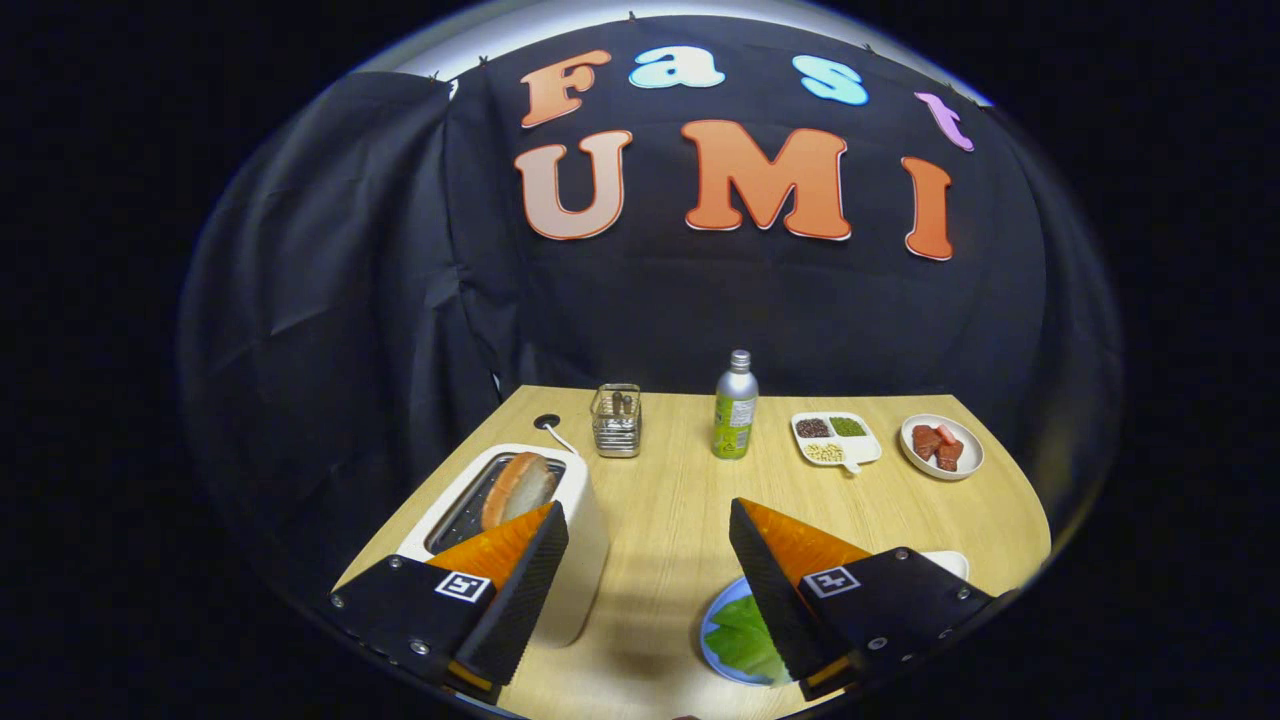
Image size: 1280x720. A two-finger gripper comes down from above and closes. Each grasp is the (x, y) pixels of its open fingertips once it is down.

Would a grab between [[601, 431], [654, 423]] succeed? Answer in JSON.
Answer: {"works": false, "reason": "finger_hits_object"}

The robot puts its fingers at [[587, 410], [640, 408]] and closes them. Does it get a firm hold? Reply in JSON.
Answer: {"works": true}

